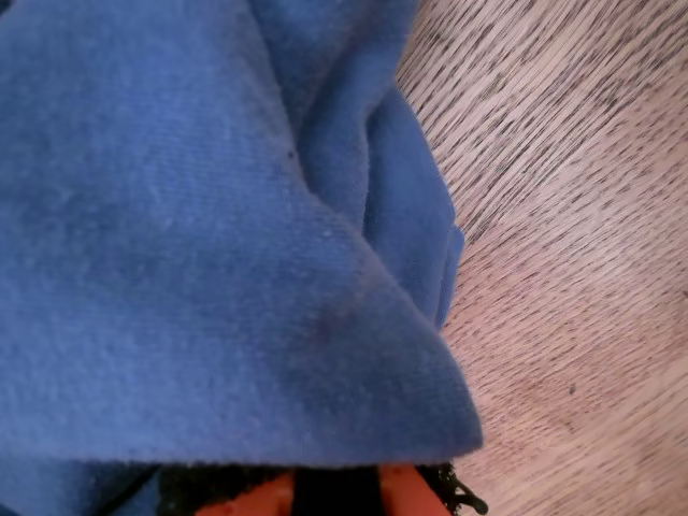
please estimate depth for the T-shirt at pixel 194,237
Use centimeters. About 5.9 cm.
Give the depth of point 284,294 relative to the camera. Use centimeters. About 6.1 cm.
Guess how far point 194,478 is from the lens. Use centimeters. About 7.6 cm.
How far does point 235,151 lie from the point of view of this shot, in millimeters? About 61 mm.
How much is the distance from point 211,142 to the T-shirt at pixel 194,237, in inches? About 0.6 in.
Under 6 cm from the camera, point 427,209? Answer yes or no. No.
